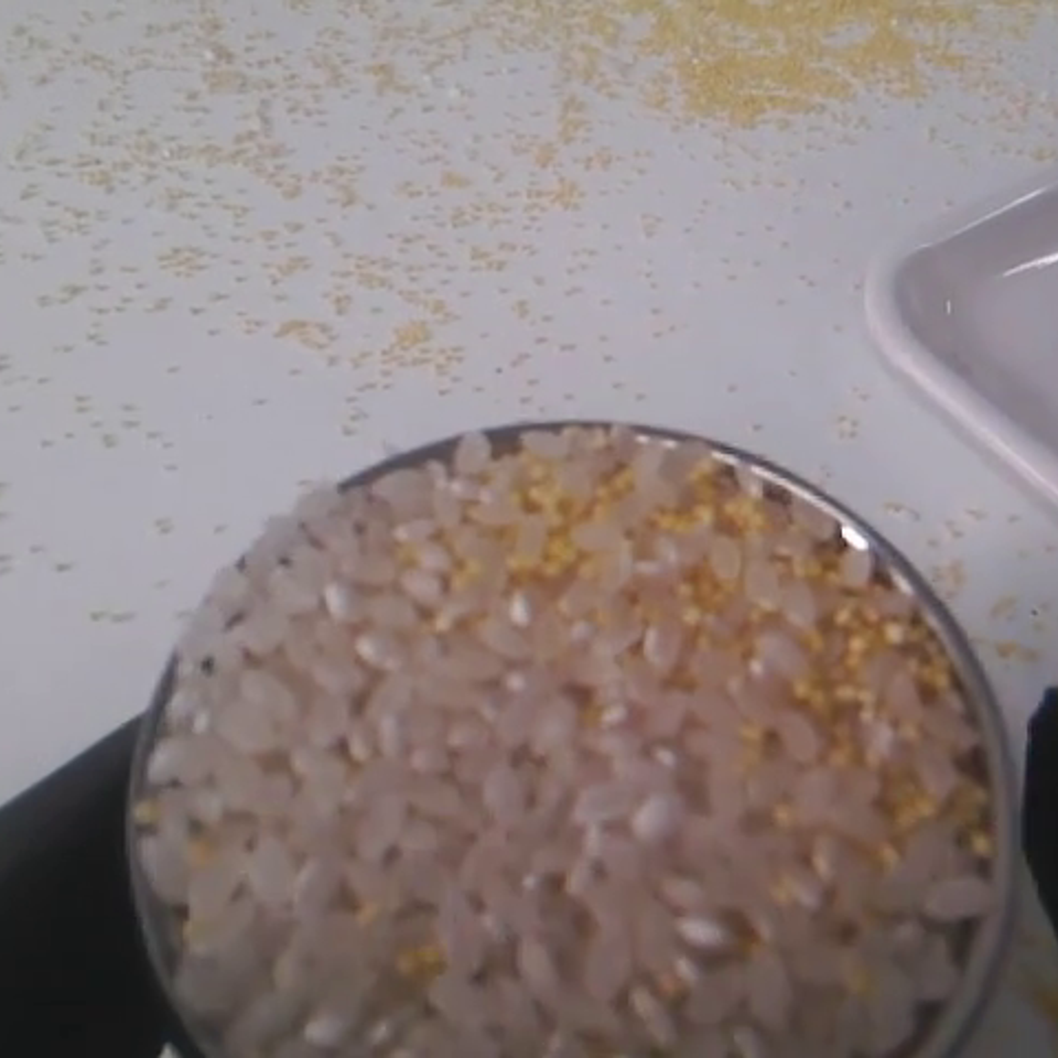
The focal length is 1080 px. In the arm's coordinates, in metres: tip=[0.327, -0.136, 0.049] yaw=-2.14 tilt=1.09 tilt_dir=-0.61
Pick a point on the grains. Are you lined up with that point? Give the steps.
Grains: at (571, 750)
Going straight down, the gripper lands at: (627, 770)
Error right in the picture ≈ -0.008 m
Error up in the picture ≈ -0.016 m
Picture right, in the arm's axes = (cos(yaw), sin(yaw)) = (cos(-2.14), sin(-2.14)) = (-0.539, -0.842)
Picture up, in the arm's axes = (-sin(yaw), cos(yaw)) = (0.842, -0.539)
Move = error right × picture right + error up × picture up = -0.008 × (-0.539, -0.842) + (-0.016) × (0.842, -0.539) = (-0.009, 0.015) m
Target = tip + move = (0.327, -0.136) + (-0.009, 0.015) = (0.318, -0.121) m
Length of the move = √((-0.009)² + 0.015²) = 0.017 m
Lined up (within 0.02 m)? 0.017 < 0.02, so yes
